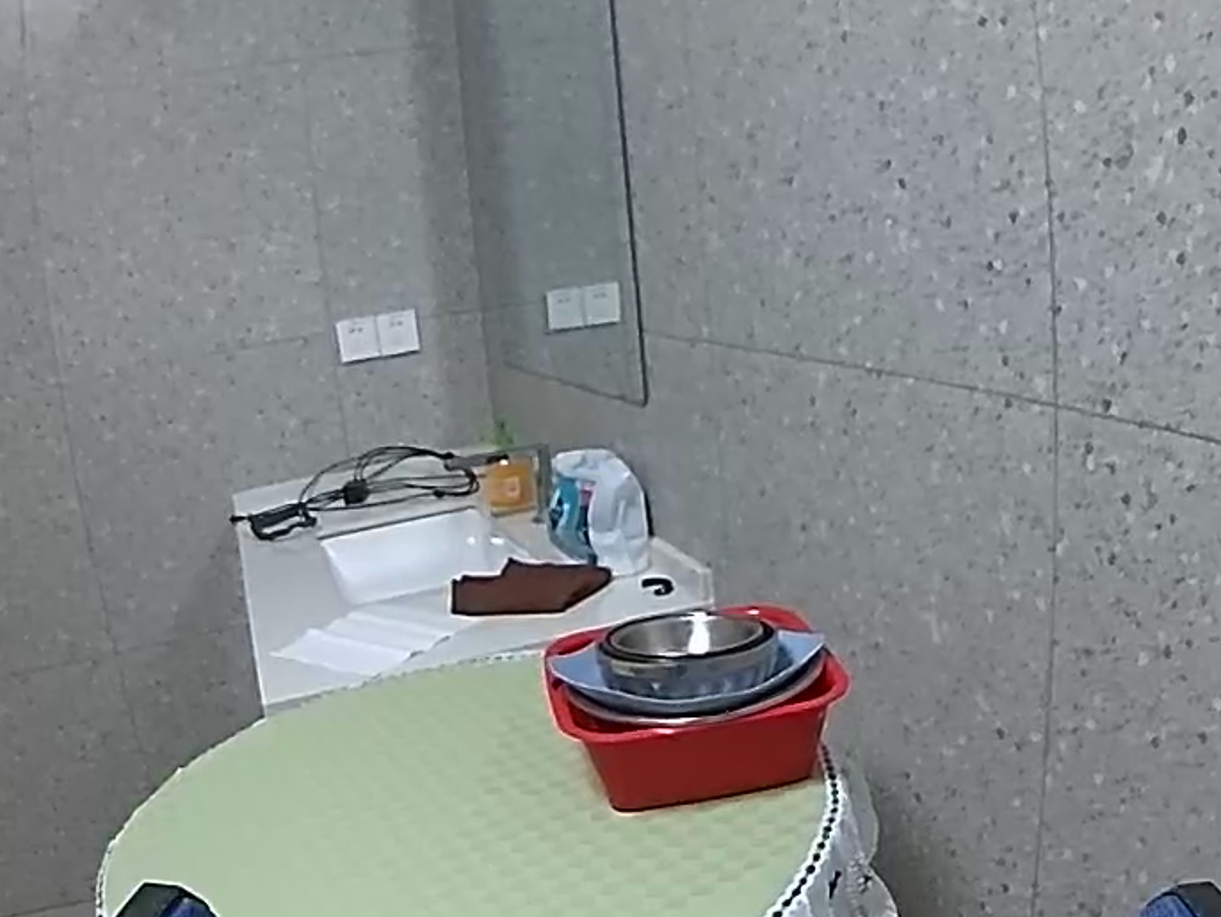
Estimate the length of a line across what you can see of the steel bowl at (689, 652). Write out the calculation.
Real span ≈ 13.5 cm
Opposite edges: (600, 654), (780, 654)
Span in pixels = 780 - 600 = 180 px
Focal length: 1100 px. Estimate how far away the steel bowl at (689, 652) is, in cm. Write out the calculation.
Depth = focal length × real span / span in pixels = 1100 × 13.5 / 180 = 82.5 cm
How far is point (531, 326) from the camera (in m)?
2.03
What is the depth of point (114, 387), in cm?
207.0
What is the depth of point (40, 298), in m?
1.96
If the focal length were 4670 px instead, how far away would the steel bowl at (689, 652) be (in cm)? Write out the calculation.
Depth = focal length × real span / span in pixels = 4670 × 13.5 / 180 = 350.2 cm
